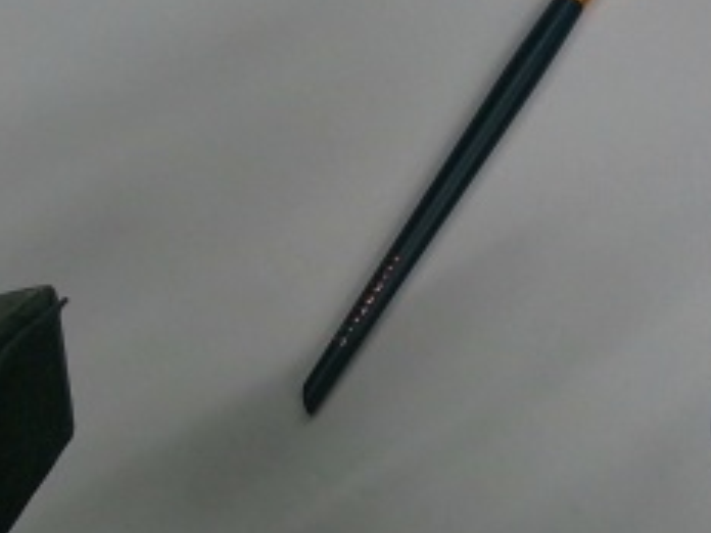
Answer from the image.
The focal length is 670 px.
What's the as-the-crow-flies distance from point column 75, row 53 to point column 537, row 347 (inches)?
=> 4.9
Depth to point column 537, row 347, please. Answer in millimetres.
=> 151
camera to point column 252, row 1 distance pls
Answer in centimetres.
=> 15.4
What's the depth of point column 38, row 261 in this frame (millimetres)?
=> 139
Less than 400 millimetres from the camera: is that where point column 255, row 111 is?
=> yes
